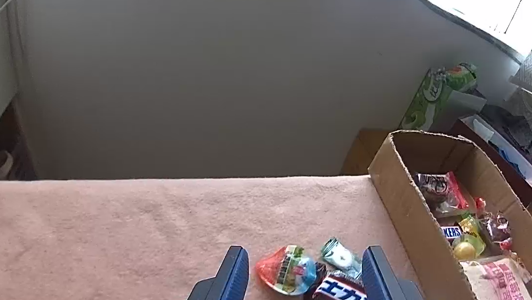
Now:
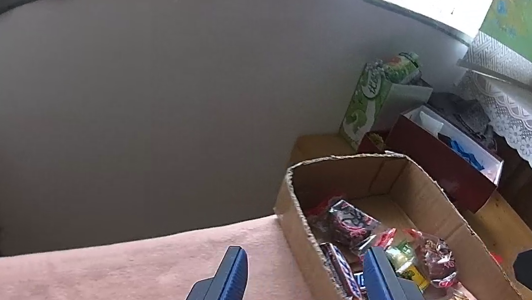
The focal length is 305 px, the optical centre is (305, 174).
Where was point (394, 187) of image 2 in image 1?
[460, 168]
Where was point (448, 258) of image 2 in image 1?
[505, 226]
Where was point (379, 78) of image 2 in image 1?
[441, 83]
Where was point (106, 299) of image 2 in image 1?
[223, 221]
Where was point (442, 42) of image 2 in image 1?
[497, 58]
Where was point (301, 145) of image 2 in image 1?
[362, 137]
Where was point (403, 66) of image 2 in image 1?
[463, 75]
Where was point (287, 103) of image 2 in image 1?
[356, 96]
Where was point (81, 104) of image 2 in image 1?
[167, 68]
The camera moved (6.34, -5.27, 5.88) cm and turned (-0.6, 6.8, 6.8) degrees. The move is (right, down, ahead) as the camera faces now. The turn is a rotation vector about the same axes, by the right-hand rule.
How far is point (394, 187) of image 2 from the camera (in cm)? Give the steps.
In image 1: (460, 168)
Lens distortion: too large to triangulate
Depth ~ 37.2 cm
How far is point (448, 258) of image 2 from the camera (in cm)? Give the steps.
In image 1: (505, 226)
Lens distortion: too large to triangulate
Depth ~ 27.7 cm
